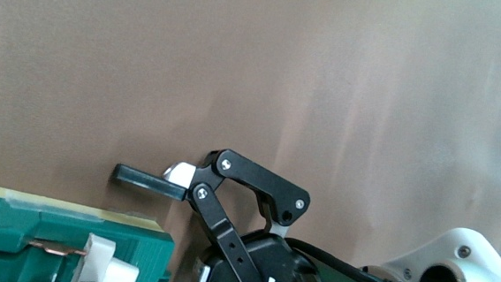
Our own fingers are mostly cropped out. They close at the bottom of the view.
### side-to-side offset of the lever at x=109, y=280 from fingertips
left 0.039 metres

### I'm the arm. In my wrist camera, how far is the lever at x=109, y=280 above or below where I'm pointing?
up 0.006 metres

